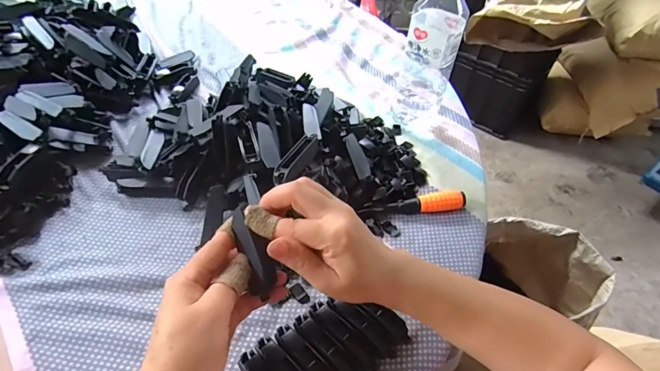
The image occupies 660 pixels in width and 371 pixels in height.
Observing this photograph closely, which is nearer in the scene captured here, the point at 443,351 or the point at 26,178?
the point at 443,351

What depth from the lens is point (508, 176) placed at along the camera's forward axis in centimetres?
173.2

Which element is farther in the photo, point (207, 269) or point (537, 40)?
point (537, 40)

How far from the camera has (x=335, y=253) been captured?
0.284 m

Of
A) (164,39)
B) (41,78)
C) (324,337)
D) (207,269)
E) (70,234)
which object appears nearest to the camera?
(207,269)

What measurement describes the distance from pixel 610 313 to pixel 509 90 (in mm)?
976

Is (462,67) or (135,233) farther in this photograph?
(462,67)

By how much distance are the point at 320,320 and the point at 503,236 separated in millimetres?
488

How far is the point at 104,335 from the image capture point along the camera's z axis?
35.0 cm

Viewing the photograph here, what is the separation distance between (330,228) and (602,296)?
0.532 m

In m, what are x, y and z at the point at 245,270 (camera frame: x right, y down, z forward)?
(-0.062, 0.063, 0.296)

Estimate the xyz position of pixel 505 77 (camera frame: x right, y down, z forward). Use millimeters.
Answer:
(777, -478, 1714)

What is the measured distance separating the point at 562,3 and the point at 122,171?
1.569m

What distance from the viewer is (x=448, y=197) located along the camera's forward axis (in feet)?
1.482

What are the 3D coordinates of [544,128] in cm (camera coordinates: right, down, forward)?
(106.3, -28.1, 190.4)

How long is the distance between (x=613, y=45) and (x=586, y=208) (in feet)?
2.469

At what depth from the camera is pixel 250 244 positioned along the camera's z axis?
0.984 feet

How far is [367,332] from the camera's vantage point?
345mm

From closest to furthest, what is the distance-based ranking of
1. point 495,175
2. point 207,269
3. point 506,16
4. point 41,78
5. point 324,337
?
point 207,269, point 324,337, point 41,78, point 506,16, point 495,175

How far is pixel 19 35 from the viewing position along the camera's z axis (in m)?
0.565

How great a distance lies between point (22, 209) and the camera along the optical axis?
0.414 meters

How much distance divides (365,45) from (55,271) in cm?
58.2

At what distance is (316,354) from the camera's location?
1.077ft
